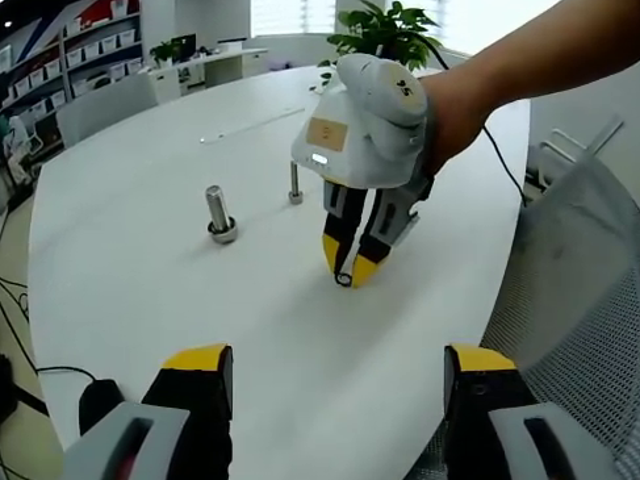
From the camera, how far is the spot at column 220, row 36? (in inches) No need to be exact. 147in
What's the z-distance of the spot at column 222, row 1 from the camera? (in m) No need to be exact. 3.30m
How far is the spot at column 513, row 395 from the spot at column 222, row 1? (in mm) 5580mm
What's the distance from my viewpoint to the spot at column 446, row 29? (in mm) 1951mm
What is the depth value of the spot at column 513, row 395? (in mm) 63mm
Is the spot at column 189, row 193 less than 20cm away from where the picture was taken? No
